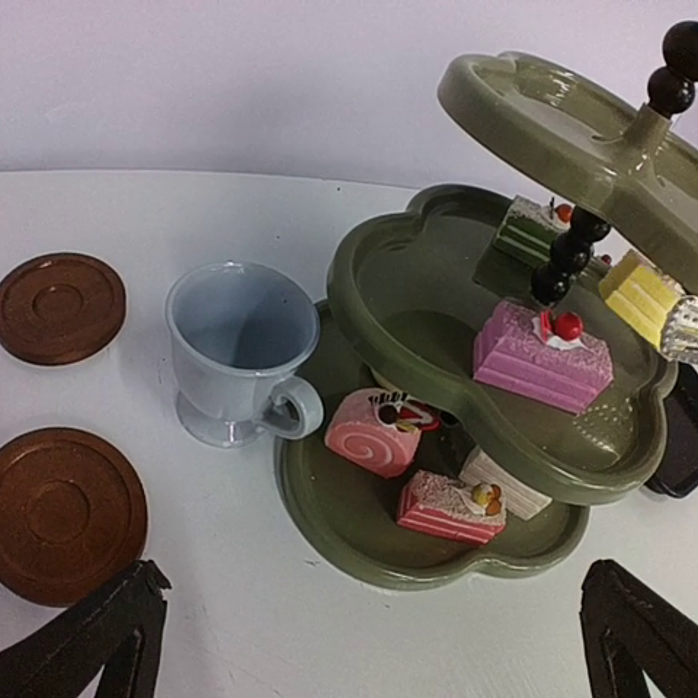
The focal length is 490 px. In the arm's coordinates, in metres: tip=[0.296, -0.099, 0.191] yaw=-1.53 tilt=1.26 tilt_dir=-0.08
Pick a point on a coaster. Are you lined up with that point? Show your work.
Coaster: pixel (58, 514)
Spot straight below the gripper: (251, 675)
Error right in the picture: about -0.124 m
Error up in the picture: about 0.066 m
Picture right, in the arm's axes = (cos(yaw), sin(yaw)) = (cos(-1.53), sin(-1.53)) = (0.041, -0.999)
Picture up, in the arm's axes = (-sin(yaw), cos(yaw)) = (0.999, 0.041)
Move = error right * picture right + error up * picture up = -0.124 * (0.041, -0.999) + 0.066 * (0.999, 0.041) = (0.061, 0.127) m
Target = tip + move = (0.296, -0.099) + (0.061, 0.127) = (0.357, 0.028) m
Length of the move = sqrt(0.061^2 + 0.127^2) = 0.141 m
Lined up (within 0.02 m)? 0.141 >= 0.02, so no
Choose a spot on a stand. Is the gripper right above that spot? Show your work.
Stand: pixel (375, 271)
Spot straight below the gripper: (251, 675)
Error right in the picture: about 0.022 m
Error up in the picture: about 0.192 m
Picture right, in the arm's axes = (cos(yaw), sin(yaw)) = (cos(-1.53), sin(-1.53)) = (0.041, -0.999)
Picture up, in the arm's axes = (-sin(yaw), cos(yaw)) = (0.999, 0.041)
Move = error right * picture right + error up * picture up = 0.022 * (0.041, -0.999) + 0.192 * (0.999, 0.041) = (0.193, -0.014) m
Target = tip + move = (0.296, -0.099) + (0.193, -0.014) = (0.489, -0.113) m
Length of the move = sqrt(0.193^2 + (-0.014)^2) = 0.194 m
Lined up (within 0.02 m)? 0.194 >= 0.02, so no
